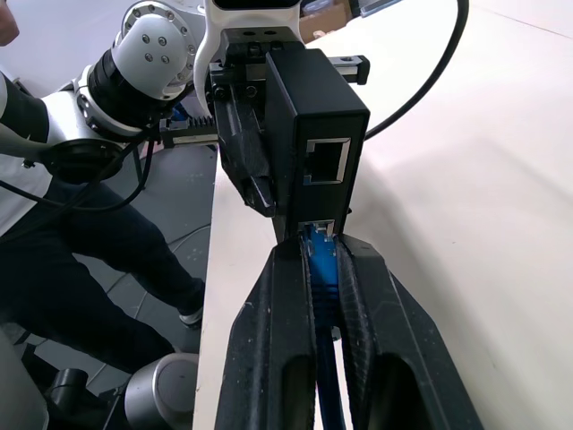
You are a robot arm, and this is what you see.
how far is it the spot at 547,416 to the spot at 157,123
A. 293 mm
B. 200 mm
A

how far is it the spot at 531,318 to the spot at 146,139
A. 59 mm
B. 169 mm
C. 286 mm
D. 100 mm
C

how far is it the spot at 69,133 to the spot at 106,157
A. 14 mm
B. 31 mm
B

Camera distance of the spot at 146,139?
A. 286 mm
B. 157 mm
A

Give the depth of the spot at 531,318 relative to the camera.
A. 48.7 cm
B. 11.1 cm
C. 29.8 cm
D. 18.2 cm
D

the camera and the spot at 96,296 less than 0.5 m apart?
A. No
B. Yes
A

